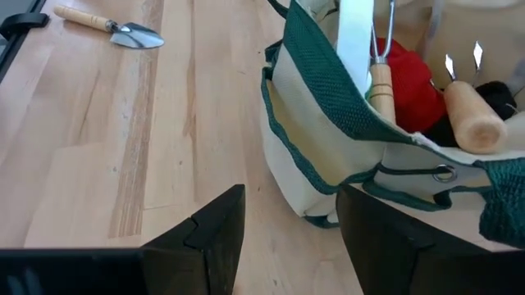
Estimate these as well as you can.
### If the robot grabbed at the view's centre and missed the wooden handle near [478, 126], on which side of the wooden handle did that attempt land, right or left?
left

### Want the wooden handle closer to the image centre? Push it from which side, left or right?
right

